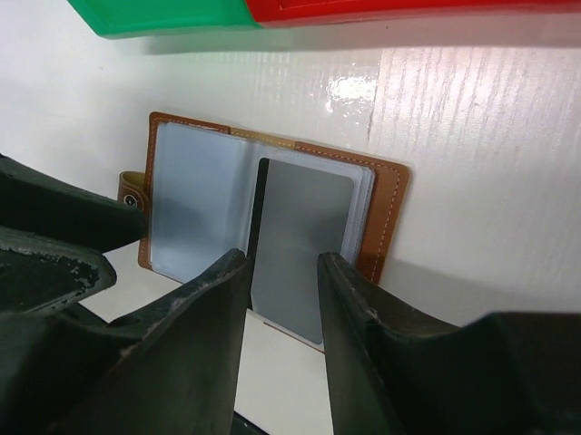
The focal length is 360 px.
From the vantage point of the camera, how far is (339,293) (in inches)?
3.82

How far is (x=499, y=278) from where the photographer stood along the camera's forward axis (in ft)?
0.47

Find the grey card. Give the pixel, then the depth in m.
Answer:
(300,240), 0.181 m

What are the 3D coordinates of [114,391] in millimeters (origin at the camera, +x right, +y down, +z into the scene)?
(-22, 22, 44)

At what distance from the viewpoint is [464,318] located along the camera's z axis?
0.15 metres

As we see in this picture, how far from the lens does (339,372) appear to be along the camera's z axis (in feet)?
0.32

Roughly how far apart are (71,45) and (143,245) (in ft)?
0.60

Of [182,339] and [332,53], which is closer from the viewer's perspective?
[182,339]

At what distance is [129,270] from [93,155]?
0.10m

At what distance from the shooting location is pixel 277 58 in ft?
0.61

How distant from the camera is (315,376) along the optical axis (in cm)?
19.6

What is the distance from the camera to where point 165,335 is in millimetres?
60

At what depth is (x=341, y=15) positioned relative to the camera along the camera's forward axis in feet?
0.43

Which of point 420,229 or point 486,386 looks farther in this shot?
point 420,229

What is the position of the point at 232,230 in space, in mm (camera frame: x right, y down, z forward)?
(-31, 9, 203)

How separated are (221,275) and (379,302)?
4.8cm

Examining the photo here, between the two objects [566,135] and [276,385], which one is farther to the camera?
[276,385]

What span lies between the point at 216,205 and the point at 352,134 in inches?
3.40
